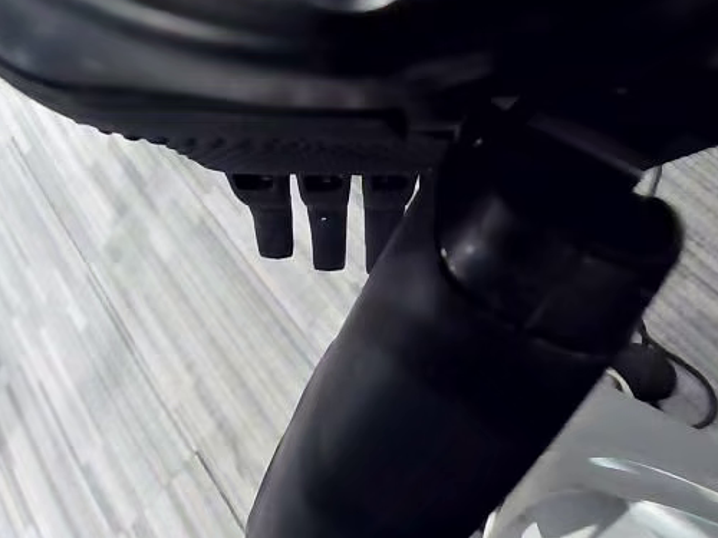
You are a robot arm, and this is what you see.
If I'm looking through this camera, how far away is the spot at <19, 227>?
About 112.5 cm.
If I'm looking through this camera, how far away is the spot at <59, 347>?
About 104.5 cm.
If I'm looking through this camera, how far away is the spot at <28, 409>?
About 108.9 cm.
If I'm looking through this camera, how far away is the spot at <428, 459>?
About 7.6 cm.
If I'm looking through this camera, how far away is the spot at <405, 310>?
About 6.9 cm.
If I'm looking through this camera, how far away is the spot at <119, 339>?
About 96.3 cm.
How far is the spot at <503, 105> from me, looking through this camera?
It's 5.9 cm away.
what's the real distance the spot at <405, 310> to the spot at <28, 409>
About 133.2 cm, straight-line.
